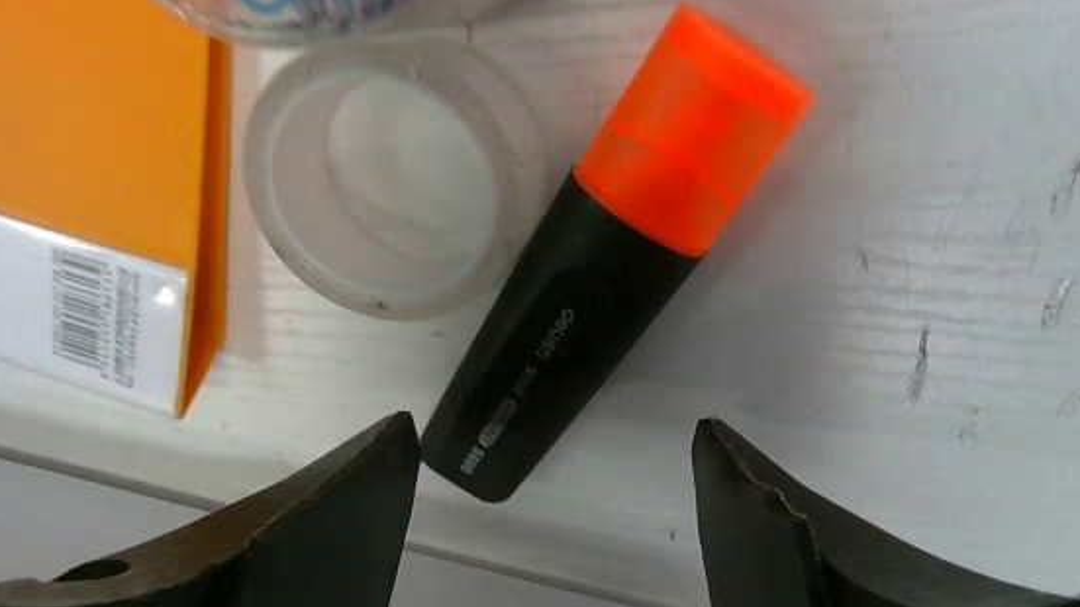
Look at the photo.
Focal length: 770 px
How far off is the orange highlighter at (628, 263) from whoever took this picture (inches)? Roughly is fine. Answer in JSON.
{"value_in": 5}
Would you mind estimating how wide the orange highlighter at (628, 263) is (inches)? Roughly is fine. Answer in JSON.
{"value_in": 1}
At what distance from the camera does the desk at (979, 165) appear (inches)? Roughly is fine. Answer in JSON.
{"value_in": 5}
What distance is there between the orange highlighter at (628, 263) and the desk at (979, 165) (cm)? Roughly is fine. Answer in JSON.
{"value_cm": 6}
